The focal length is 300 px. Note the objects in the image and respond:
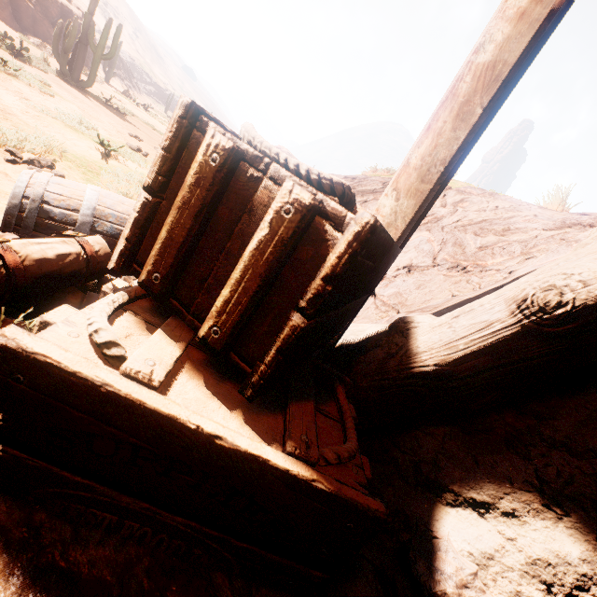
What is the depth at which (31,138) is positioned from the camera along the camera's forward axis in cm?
398

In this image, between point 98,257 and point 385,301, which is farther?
point 385,301

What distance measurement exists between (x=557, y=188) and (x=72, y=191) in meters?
5.35

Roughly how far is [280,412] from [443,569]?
98 cm

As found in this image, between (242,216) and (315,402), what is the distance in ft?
2.39

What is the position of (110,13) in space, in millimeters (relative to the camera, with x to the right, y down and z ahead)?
(-37289, -56535, 59219)

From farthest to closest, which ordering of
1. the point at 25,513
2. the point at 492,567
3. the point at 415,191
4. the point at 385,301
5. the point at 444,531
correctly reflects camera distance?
the point at 385,301
the point at 415,191
the point at 444,531
the point at 492,567
the point at 25,513

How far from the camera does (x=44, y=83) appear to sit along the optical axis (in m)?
8.85

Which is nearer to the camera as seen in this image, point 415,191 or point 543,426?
point 543,426

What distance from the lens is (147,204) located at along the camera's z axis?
0.91 meters

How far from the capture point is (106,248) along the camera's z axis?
1.49 meters

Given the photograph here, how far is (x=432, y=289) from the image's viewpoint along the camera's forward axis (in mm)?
3008

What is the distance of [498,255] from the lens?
10.4 ft

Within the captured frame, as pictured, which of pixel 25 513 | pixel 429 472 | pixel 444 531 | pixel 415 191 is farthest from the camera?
pixel 415 191

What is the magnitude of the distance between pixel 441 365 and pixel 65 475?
1.32 metres

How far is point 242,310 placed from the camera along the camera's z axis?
0.81 metres

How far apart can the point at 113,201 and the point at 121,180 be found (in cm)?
328

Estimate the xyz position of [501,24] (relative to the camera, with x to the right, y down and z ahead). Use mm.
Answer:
(935, -1261, 1375)

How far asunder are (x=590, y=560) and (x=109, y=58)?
18.5 meters

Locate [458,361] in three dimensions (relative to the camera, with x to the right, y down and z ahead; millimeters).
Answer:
(669, 263, 1249)

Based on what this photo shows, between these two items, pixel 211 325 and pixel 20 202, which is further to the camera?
pixel 20 202

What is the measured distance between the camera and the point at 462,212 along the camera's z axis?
378 cm

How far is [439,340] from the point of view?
1.31 m
